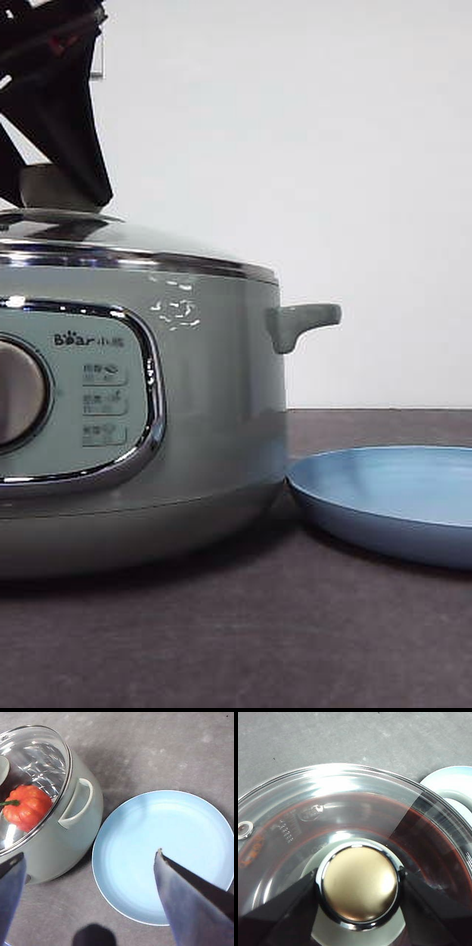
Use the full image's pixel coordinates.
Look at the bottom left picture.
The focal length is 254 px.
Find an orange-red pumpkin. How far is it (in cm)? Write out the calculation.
Pixel: (26, 806)
Endpoints: (12, 823), (39, 789)
Size in the image = sqrt((39 - 12)**2 + (823 - 789)**2) = 43 px
True size ~ 7.1 cm
Distance from the camera = focal length * true size / size in the image = 254 * 7.1 / 43 = 41.9 cm
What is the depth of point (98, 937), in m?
0.350
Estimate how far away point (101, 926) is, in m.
0.356
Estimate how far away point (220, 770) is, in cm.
40.3
